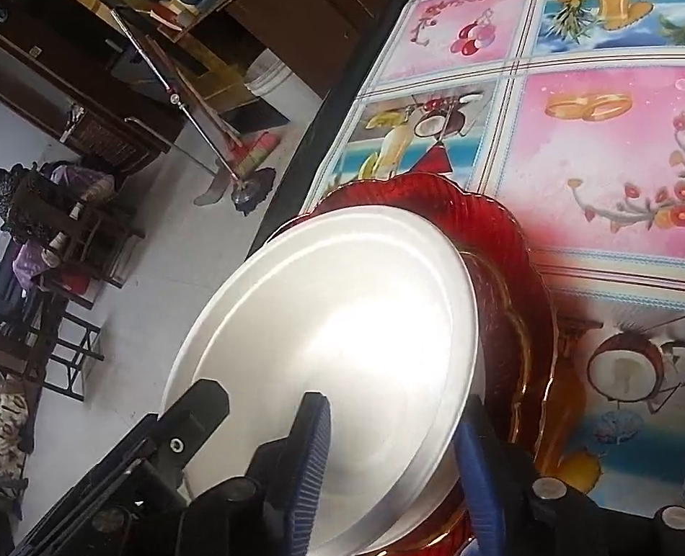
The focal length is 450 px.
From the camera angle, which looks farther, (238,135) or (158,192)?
(158,192)

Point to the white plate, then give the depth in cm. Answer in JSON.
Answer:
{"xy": [345, 328], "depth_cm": 20.0}

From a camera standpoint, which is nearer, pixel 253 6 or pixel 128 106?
pixel 253 6

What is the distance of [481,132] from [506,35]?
4.01 inches

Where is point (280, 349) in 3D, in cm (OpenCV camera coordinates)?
(-3.0, 3.4, 21.2)

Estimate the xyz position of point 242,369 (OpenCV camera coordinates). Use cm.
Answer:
(-4.9, 4.4, 20.9)

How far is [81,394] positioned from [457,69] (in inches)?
124.08

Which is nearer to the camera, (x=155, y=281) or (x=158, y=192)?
(x=155, y=281)

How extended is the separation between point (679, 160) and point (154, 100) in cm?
405.2

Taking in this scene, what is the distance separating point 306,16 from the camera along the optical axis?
1.356 meters

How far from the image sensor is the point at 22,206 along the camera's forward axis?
7.319 feet

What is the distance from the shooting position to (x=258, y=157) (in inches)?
83.39

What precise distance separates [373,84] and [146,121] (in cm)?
356.0

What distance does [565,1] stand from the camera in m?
0.258

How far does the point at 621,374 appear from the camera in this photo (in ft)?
0.491

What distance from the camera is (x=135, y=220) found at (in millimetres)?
3188

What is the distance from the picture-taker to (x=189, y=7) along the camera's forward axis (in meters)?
1.498

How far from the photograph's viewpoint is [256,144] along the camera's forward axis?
215.9 centimetres

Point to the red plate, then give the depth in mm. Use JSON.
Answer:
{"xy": [489, 220], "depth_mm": 172}
